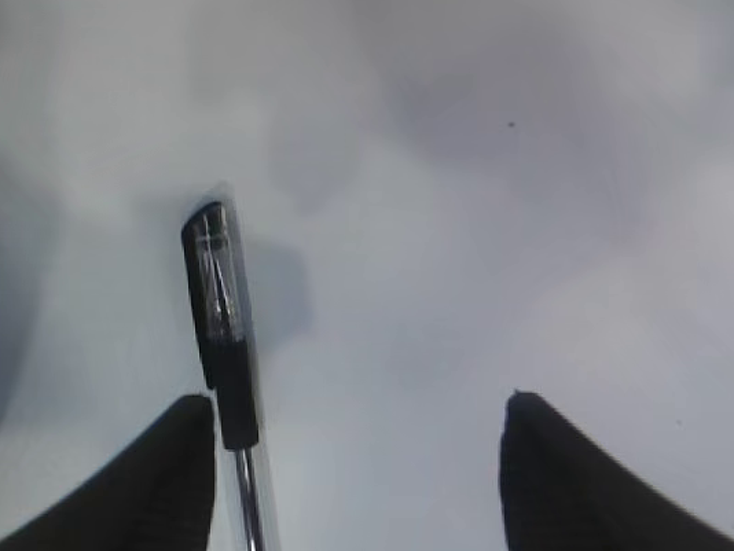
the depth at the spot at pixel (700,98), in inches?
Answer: The camera is separated from the spot at pixel (700,98) by 7.9 inches.
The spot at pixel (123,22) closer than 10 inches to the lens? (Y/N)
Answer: Y
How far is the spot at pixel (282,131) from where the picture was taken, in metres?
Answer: The spot at pixel (282,131) lies at roughly 0.186 metres from the camera.
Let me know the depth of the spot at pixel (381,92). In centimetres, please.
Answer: The camera sees the spot at pixel (381,92) at a depth of 18.8 centimetres.
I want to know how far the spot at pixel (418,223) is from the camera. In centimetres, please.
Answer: The camera is separated from the spot at pixel (418,223) by 19.4 centimetres.
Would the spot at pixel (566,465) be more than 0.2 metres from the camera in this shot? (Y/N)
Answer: N
